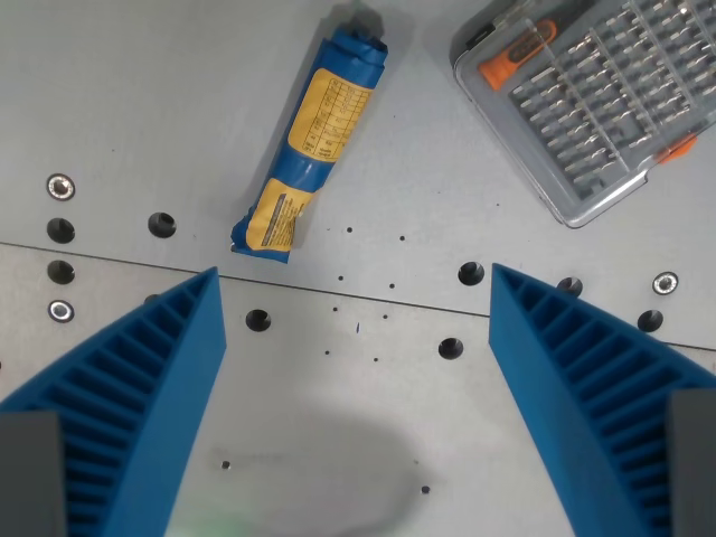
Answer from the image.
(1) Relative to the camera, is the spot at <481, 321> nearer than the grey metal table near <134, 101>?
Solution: no
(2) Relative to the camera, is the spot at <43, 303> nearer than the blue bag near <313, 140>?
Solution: no
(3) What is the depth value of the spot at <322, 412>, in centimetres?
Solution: The distance from the camera to the spot at <322, 412> is 52.0 cm.
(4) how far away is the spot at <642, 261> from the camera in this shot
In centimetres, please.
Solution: The depth of the spot at <642, 261> is 46.8 cm.
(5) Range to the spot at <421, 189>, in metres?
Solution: The spot at <421, 189> is at a depth of 0.443 m.
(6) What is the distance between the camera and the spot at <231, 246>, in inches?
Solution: The range from the camera to the spot at <231, 246> is 17.0 in.
